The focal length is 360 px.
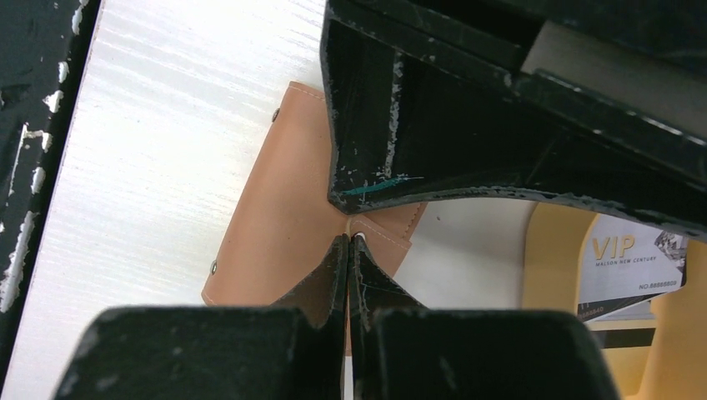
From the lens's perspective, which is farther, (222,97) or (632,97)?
(222,97)

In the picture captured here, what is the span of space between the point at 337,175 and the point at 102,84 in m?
0.11

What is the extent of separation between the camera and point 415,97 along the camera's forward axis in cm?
9.7

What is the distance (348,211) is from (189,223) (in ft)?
0.25

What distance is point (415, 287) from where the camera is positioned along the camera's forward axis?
0.637 feet

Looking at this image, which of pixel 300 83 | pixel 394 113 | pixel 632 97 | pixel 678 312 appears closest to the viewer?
pixel 632 97

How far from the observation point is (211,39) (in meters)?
0.15

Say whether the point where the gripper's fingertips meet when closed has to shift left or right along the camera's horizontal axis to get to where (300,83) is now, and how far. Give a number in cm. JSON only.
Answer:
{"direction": "left", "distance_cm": 2.0}

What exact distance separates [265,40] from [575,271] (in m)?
0.17

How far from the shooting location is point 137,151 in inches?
6.13

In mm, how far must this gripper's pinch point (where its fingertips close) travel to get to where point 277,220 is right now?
34

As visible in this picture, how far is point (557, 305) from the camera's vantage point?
17.2cm

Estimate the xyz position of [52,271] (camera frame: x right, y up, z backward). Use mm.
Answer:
(-133, -31, -159)

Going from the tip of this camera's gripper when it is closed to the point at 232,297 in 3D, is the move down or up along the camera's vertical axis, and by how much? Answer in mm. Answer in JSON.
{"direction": "down", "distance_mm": 27}

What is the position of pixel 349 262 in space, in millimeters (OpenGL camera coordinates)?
(-1, -19, -112)

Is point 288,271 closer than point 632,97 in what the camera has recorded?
No

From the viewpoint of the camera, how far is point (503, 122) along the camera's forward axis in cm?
8.5

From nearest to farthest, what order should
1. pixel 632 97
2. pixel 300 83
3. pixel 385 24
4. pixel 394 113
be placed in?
pixel 632 97 → pixel 385 24 → pixel 394 113 → pixel 300 83

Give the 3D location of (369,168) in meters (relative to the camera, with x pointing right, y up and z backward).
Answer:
(0.006, 0.011, -0.123)

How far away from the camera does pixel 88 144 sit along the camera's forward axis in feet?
0.50

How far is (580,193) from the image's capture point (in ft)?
0.23

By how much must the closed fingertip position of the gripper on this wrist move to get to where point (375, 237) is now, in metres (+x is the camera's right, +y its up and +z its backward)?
(0.012, 0.001, -0.011)

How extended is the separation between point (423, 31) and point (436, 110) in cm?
2.7

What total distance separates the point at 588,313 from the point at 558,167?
16.2cm

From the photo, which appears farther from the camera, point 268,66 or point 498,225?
point 498,225

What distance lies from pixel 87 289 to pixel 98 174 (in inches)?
2.12

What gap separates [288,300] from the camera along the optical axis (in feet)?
0.27
